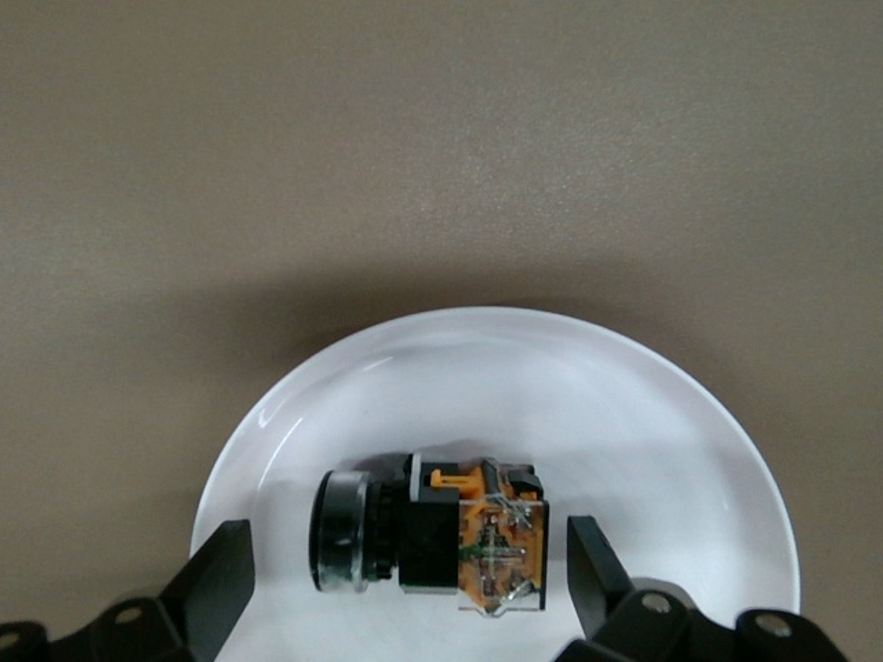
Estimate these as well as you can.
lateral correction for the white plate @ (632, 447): Right 7 cm.
